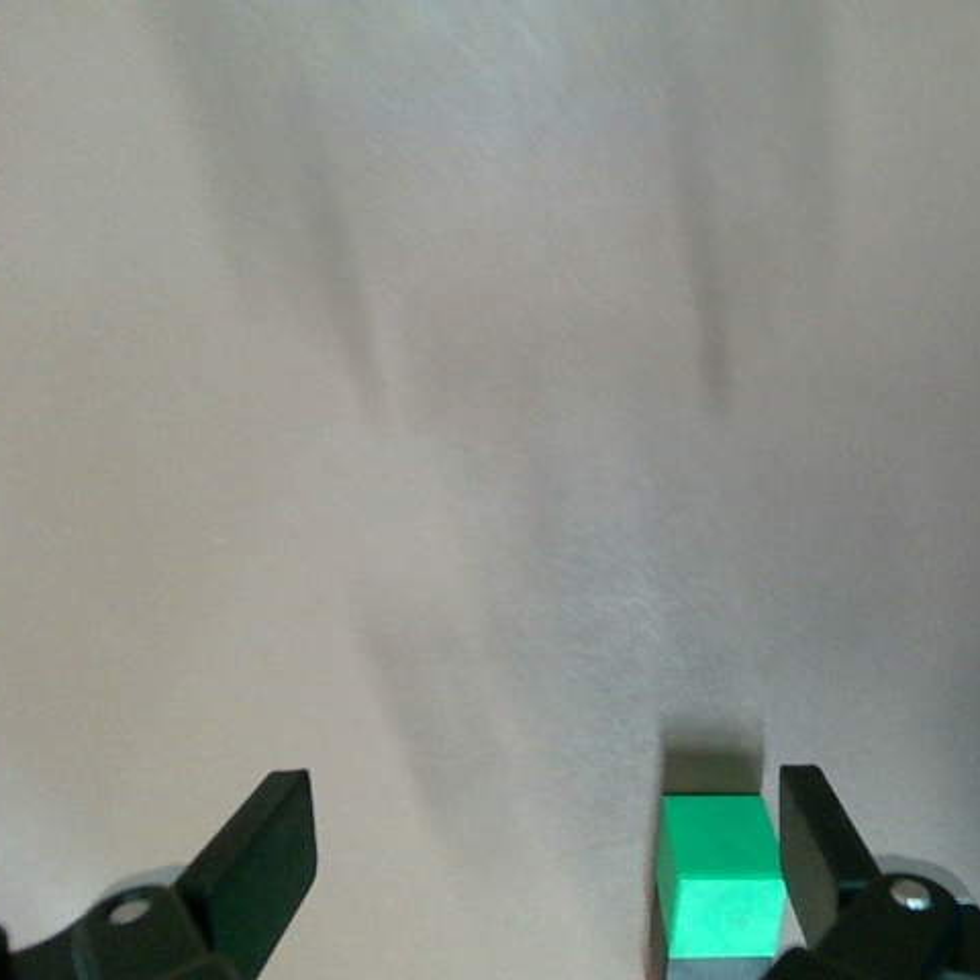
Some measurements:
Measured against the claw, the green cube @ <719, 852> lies right.
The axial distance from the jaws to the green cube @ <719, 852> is 7 centimetres.
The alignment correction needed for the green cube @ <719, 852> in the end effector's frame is 5 centimetres to the right and 6 centimetres down.
